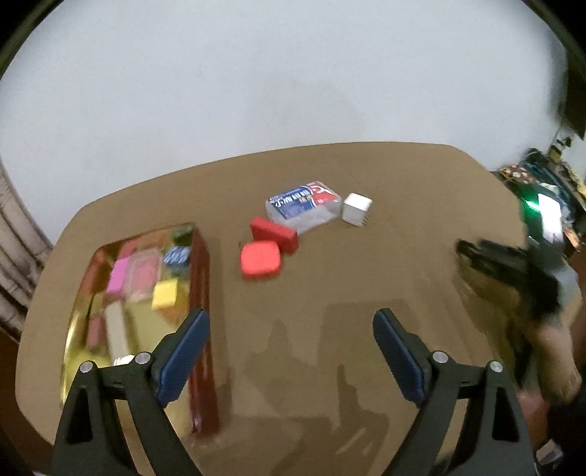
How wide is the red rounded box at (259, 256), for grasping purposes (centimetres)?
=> Around 5 cm
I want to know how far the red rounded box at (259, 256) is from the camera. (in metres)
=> Around 0.26 m
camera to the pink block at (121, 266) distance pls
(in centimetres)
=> Around 25 cm
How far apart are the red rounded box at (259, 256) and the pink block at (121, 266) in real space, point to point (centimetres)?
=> Around 20 cm
